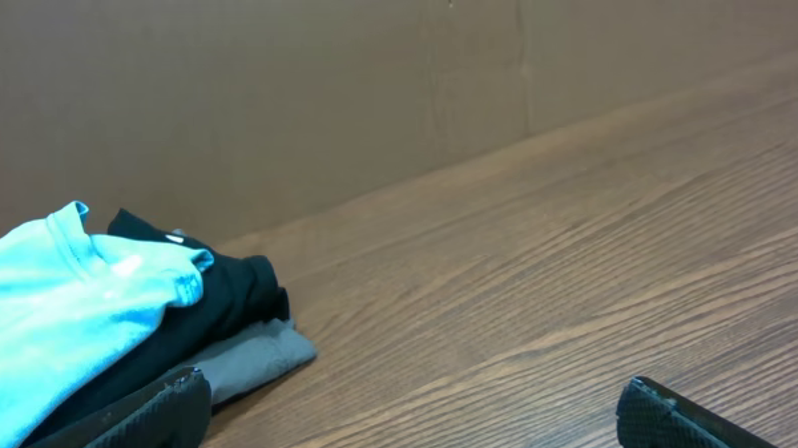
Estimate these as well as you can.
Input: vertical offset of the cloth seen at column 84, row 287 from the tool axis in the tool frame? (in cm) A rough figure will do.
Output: It's 9 centimeters down in the gripper's frame.
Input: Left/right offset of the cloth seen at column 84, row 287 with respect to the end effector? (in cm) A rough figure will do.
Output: It comes to 24 centimeters left.
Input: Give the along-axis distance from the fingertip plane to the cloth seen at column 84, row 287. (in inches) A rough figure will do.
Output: About 7 inches, forward only.
